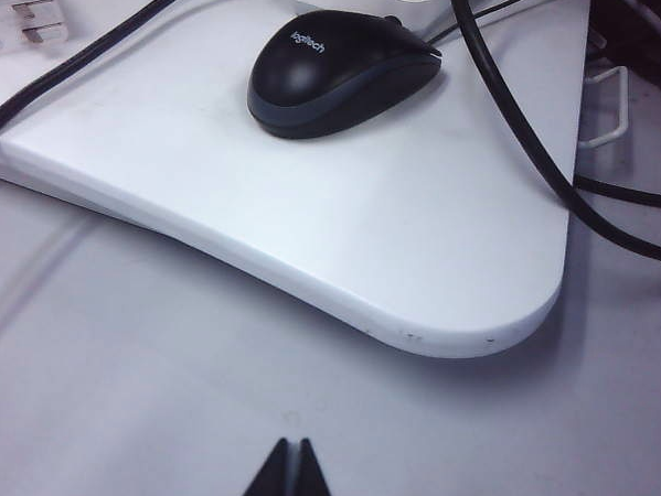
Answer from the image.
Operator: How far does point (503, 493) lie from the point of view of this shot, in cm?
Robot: Around 18 cm.
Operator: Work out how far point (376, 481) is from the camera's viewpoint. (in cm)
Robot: Roughly 18 cm from the viewpoint.
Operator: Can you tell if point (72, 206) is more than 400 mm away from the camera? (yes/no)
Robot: no
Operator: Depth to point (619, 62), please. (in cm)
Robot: Point (619, 62) sits about 41 cm away.
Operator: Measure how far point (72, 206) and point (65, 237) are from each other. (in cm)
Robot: I get 2 cm.
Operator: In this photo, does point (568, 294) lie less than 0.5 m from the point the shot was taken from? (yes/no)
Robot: yes
